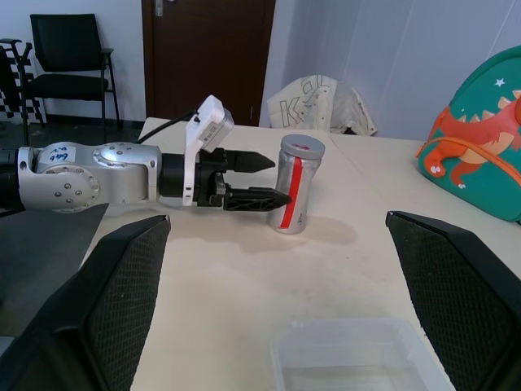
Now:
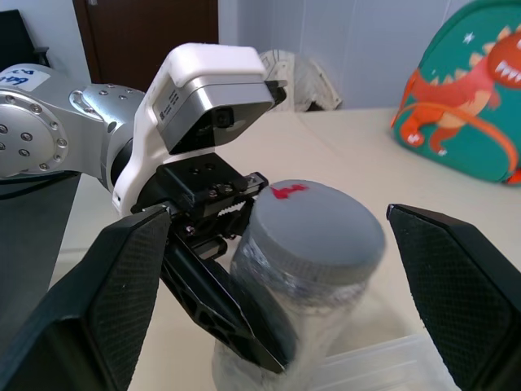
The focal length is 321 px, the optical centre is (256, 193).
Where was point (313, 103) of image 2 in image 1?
[349, 128]
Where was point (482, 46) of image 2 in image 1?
[512, 91]
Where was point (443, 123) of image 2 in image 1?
[465, 158]
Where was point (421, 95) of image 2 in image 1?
[448, 130]
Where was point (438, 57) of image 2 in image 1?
[468, 97]
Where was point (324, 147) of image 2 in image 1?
[349, 167]
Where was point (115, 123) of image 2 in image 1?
moved
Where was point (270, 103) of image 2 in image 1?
moved
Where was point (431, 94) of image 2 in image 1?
[458, 130]
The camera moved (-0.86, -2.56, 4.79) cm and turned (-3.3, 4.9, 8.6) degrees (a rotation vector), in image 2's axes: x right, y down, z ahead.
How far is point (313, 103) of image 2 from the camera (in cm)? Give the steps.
Match in image 1: (349, 128)
Lens distortion: small
Corrected for the turn = (349, 128) rotated by (3.3, -4.9, -8.6) degrees = (309, 99)
Shift in x = 309 - 313 = -4 px, too small to triangulate
Depth by eye: about 115.8 cm
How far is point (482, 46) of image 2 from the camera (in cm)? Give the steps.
Match in image 1: (512, 91)
Lens distortion: small
Corrected for the turn = (512, 91) rotated by (3.3, -4.9, -8.6) degrees = (457, 43)
Shift in x = 457 - 482 = -25 px
Pixels from centre = 457 - 256 = 201 px
Depth = (focal length * move right - pixels from centre * move ahead) / shift = (321 * (-0.86) - 201 * 4.79) / (-25) = (-276.06 - 962.79) / (-25) = -1238.85 / (-25) = 49.6 cm
